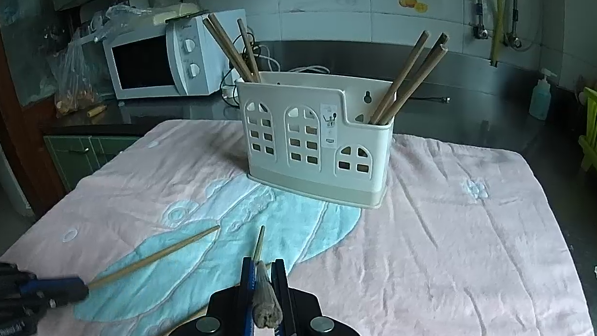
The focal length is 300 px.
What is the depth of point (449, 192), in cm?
35.1
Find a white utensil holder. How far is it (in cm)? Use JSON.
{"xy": [312, 142], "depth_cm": 34.0}
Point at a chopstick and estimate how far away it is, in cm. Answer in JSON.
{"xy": [387, 100], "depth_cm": 25.9}
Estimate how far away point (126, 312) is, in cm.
26.1
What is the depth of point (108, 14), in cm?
79.0
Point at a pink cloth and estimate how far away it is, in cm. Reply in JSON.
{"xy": [462, 264], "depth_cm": 25.3}
